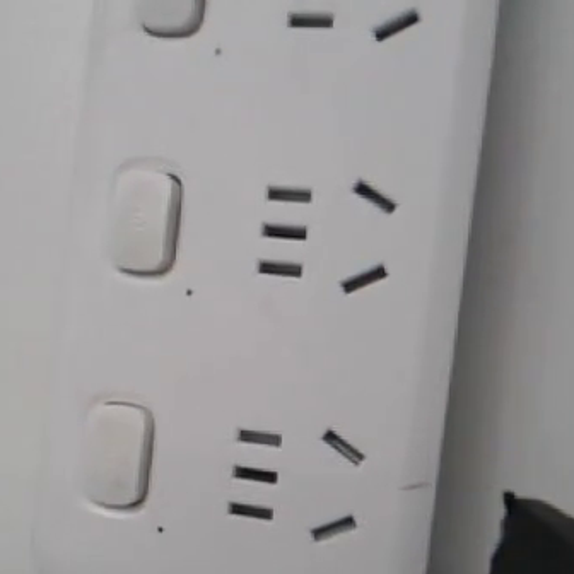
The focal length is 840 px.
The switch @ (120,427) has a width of 0.5 inches.
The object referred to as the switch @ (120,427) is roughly 0.7 inches long.
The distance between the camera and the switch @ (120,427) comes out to 5.6 inches.
